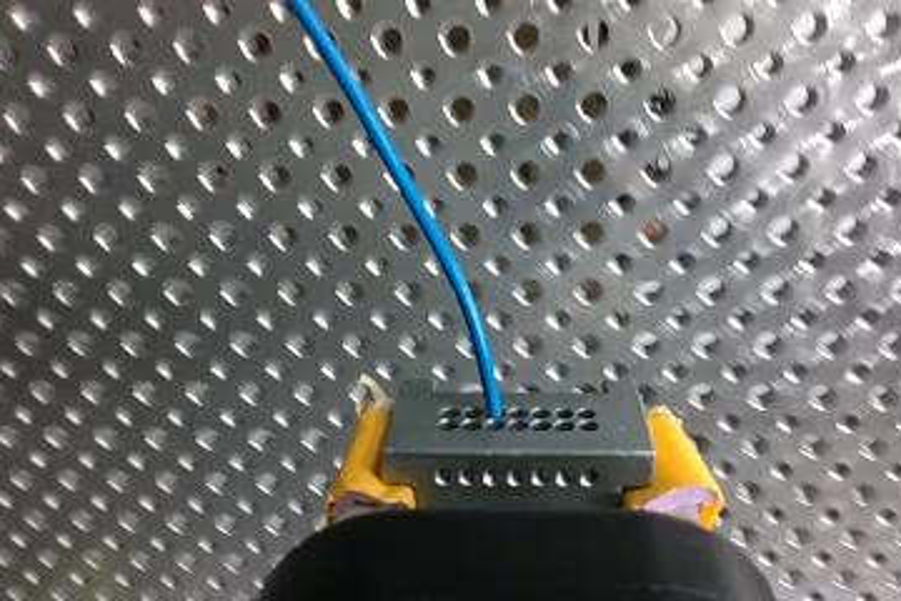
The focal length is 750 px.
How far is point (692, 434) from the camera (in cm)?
26.8
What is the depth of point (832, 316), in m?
0.246
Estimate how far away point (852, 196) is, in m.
0.230
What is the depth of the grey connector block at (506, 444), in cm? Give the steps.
True span ≈ 4.5 cm
Edges: (386, 444), (651, 444)
Apparent span = 651 - 386 = 265 px
Distance = focal length * true span / apparent span = 750 * 4.5 / 265 = 12.7 cm
